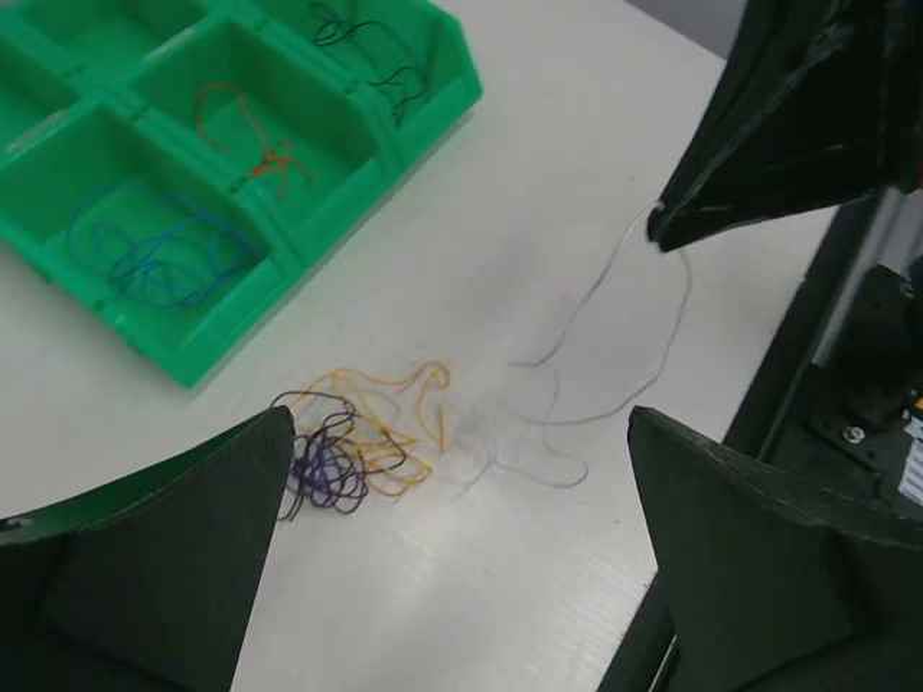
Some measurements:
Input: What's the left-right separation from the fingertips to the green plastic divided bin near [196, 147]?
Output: Left: 18.3 centimetres
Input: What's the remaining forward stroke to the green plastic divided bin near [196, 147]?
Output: Approx. 27.2 centimetres
